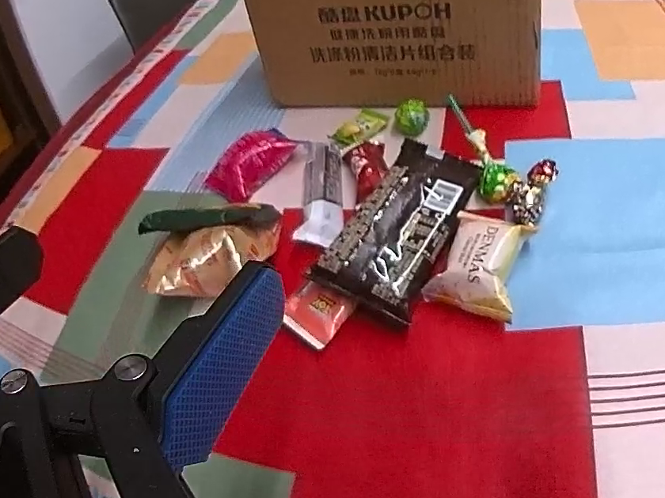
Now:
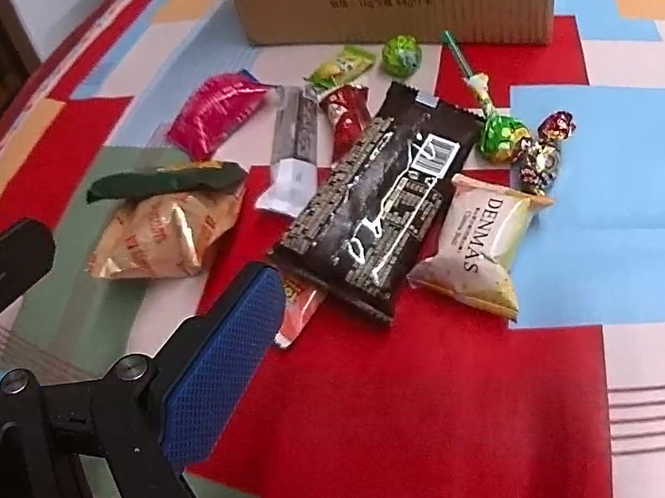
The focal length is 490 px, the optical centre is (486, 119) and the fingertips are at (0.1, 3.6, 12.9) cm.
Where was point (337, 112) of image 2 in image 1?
[359, 163]
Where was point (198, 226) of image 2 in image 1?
[244, 252]
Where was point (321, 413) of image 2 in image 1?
[350, 402]
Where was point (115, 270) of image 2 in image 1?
[168, 288]
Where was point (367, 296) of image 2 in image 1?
[389, 306]
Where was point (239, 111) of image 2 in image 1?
[272, 162]
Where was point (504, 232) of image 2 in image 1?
[500, 251]
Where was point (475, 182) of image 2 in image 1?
[476, 216]
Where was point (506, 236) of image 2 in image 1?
[502, 255]
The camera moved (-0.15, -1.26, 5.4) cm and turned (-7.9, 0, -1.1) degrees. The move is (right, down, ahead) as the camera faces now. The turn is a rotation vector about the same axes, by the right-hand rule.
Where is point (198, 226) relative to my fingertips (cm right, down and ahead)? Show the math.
Same point in image 1: (244, 252)
Lens distortion: too large to triangulate
Depth ≈ 19.4 cm
Right of the camera ≈ -13.3 cm
Down from the camera ≈ 5.0 cm
Offset = (right, down, depth) − fingertips = (-13.3, 5.0, 19.4) − (0.1, 3.6, 12.9) = (-13.4, 1.4, 6.5) cm
Is that point where the fingertips would close? no
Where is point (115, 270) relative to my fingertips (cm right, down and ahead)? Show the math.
Same point in image 1: (168, 288)
Lens distortion: too large to triangulate
Depth ≈ 17.5 cm
Right of the camera ≈ -17.7 cm
Down from the camera ≈ 7.2 cm
Offset = (right, down, depth) − fingertips = (-17.7, 7.2, 17.5) − (0.1, 3.6, 12.9) = (-17.8, 3.6, 4.6) cm
Is that point where the fingertips would close? no
